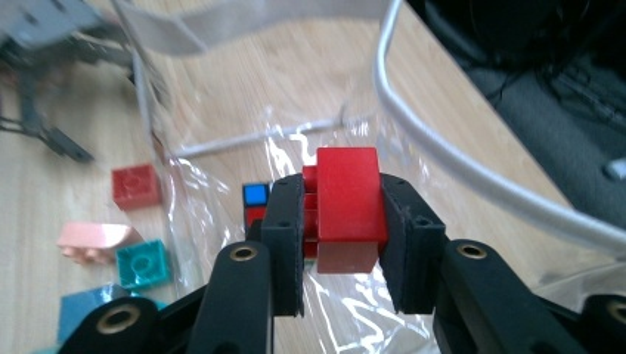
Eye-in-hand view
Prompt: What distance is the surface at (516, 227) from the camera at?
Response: Maybe 33.0 centimeters.

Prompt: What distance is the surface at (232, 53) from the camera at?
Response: Maybe 39.6 centimeters.

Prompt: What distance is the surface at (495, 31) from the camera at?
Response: Maybe 139.7 centimeters.

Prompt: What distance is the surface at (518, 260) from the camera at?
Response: Maybe 31.2 centimeters.

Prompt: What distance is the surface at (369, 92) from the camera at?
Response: Maybe 39.7 centimeters.

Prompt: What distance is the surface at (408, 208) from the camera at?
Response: Maybe 8.0 centimeters.

